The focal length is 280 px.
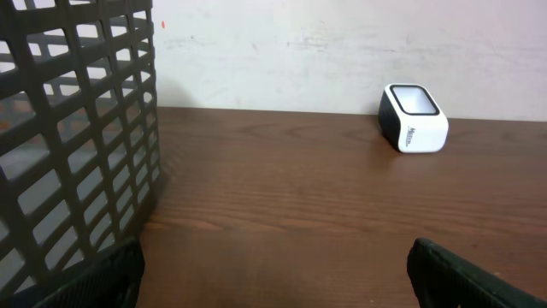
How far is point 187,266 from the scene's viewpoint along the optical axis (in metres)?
0.274

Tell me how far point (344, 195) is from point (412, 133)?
185mm

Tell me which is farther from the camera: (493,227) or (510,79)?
(510,79)

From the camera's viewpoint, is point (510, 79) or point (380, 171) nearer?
point (380, 171)

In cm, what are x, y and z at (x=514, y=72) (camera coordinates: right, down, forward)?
(50.0, -17.2, 57.4)

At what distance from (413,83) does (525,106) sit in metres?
0.274

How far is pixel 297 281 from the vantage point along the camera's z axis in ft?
0.871

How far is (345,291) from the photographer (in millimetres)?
259

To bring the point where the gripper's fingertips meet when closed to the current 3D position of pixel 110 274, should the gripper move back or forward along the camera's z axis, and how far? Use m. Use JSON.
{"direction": "back", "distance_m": 0.017}

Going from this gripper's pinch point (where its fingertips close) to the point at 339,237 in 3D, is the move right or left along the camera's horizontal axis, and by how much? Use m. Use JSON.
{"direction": "right", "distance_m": 0.073}

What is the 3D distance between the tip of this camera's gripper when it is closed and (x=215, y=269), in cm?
20.3

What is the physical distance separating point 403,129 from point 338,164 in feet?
0.424

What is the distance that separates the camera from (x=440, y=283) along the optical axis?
77 millimetres

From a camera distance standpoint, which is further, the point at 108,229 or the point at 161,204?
the point at 161,204

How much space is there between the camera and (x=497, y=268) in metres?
0.287

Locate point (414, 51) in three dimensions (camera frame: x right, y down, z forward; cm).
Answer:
(27.5, -20.5, 54.9)

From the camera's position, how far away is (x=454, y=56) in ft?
1.820

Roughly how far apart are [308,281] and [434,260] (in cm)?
20.9

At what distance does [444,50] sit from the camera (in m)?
0.548

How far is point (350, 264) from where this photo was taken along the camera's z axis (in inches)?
11.17

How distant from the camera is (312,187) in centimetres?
38.6

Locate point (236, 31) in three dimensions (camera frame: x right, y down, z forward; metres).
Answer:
(-0.075, -0.233, 0.522)

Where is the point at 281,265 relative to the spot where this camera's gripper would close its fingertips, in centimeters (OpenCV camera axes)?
(0.7, 7.8, 18.4)

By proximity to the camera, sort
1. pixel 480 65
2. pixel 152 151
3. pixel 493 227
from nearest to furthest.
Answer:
pixel 152 151 < pixel 493 227 < pixel 480 65

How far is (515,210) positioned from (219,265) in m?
0.383

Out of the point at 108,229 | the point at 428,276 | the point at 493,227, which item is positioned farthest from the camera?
the point at 493,227

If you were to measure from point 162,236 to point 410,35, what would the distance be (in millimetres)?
550
